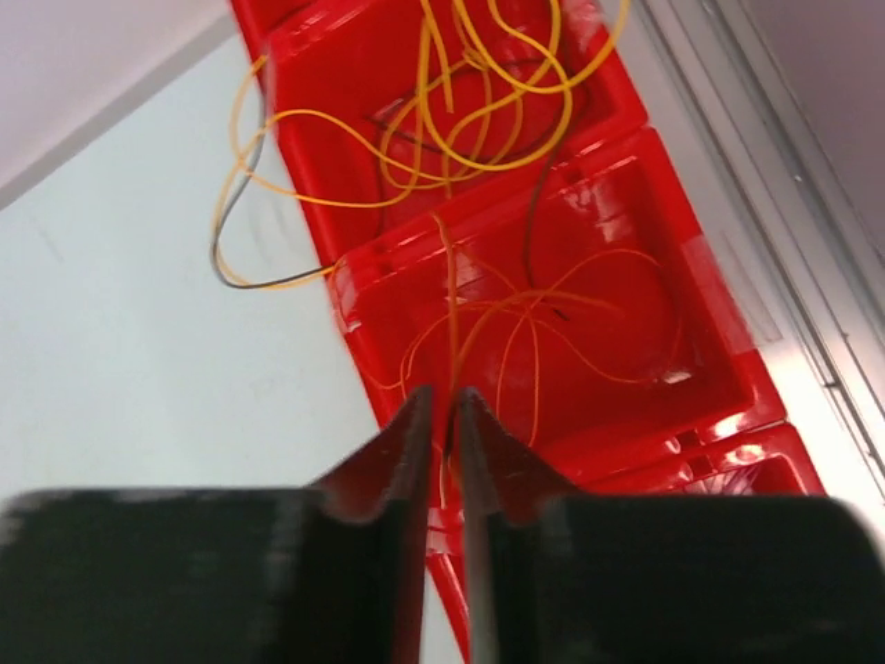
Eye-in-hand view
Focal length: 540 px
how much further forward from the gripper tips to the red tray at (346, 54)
204 mm
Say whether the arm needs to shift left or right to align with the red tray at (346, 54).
Left
